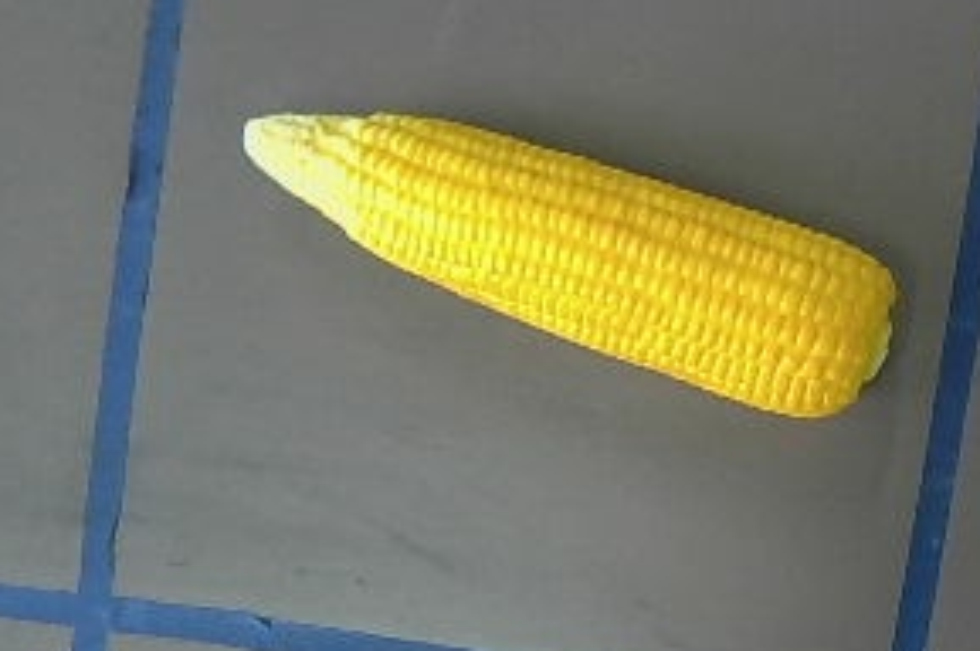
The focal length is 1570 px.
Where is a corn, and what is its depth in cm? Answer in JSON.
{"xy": [608, 269], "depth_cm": 41.0}
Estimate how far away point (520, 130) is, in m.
0.453
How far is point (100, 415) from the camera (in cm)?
46.1
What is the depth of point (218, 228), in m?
0.457
